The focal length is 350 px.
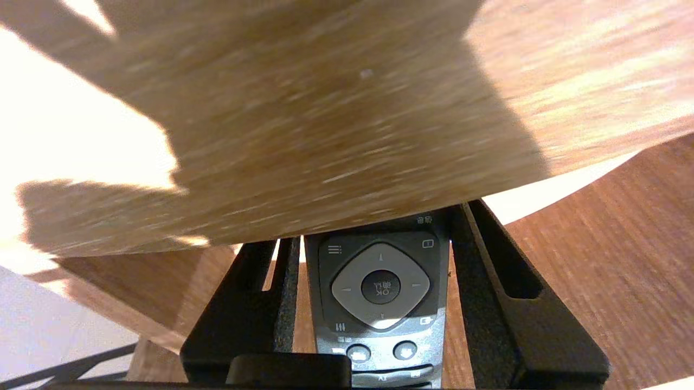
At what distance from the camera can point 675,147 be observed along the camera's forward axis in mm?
177

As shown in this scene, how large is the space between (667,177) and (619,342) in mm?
85

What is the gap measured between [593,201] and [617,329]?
0.068 meters

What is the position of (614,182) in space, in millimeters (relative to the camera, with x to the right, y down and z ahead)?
(144, -8, 191)

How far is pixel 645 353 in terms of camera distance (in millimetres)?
152

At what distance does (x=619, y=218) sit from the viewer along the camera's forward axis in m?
0.182

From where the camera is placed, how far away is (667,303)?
0.508 feet

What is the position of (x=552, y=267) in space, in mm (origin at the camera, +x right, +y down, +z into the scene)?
(111, 38, 192)

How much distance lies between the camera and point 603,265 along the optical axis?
0.582 ft

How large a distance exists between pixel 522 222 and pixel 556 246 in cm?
2.3

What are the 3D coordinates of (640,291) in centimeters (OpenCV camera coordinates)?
(13.6, 4.4, 16.3)

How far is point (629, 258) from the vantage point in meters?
0.171

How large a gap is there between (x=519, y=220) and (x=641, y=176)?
6.3cm

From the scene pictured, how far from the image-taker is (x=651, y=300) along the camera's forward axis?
159mm

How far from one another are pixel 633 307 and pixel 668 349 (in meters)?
0.019

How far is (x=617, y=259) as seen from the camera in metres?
0.175

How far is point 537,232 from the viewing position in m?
0.206
